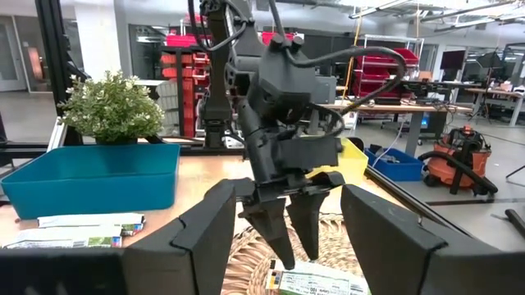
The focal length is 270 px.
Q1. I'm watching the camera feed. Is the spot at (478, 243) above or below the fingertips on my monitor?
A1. below

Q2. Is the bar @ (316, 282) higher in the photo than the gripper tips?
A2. no

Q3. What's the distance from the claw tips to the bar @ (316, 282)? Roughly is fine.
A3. 21 cm

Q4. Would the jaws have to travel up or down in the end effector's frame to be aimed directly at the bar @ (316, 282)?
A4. down

